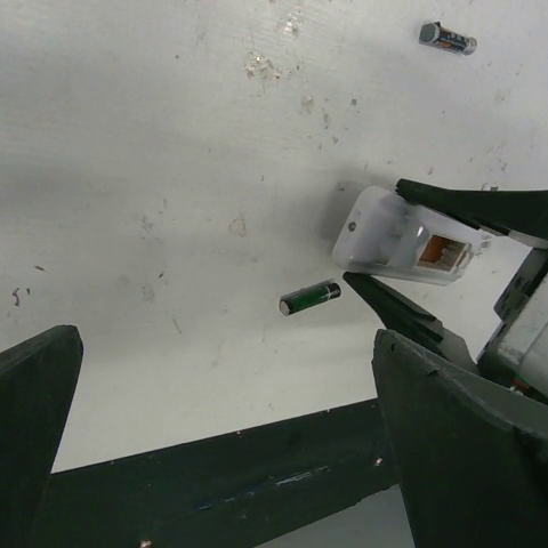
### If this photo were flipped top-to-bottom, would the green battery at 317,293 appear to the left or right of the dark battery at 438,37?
left

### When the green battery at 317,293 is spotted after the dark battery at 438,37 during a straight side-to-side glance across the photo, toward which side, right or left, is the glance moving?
left

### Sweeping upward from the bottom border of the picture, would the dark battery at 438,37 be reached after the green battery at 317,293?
yes

